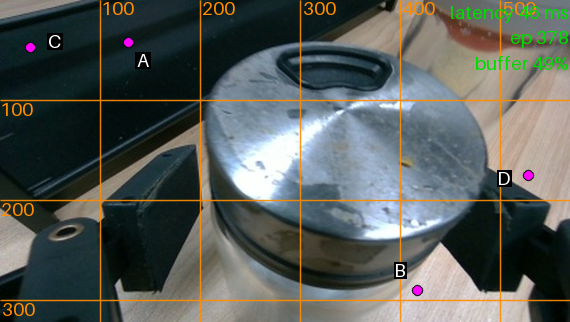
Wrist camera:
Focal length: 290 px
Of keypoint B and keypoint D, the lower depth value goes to keypoint B.
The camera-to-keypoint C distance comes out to 207 mm.
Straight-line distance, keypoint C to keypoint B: 304 mm.
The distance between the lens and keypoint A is 226 mm.
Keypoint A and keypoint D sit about 330 mm from each other.
